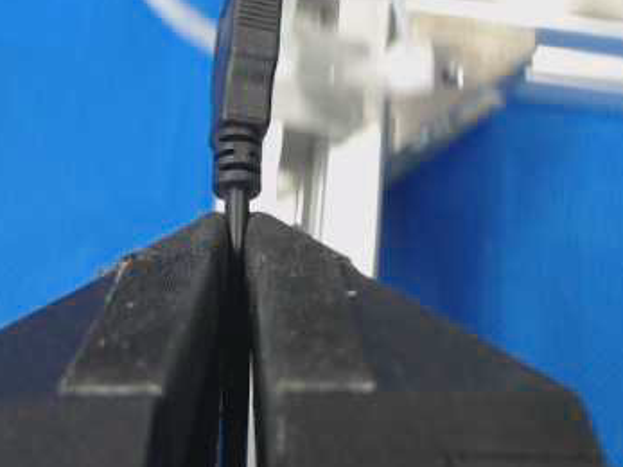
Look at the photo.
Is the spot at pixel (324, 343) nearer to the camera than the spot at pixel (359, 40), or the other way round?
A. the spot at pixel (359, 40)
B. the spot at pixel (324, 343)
B

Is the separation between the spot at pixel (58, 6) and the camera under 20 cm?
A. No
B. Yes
A

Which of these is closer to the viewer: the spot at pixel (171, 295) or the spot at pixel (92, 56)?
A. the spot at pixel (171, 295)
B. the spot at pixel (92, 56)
A

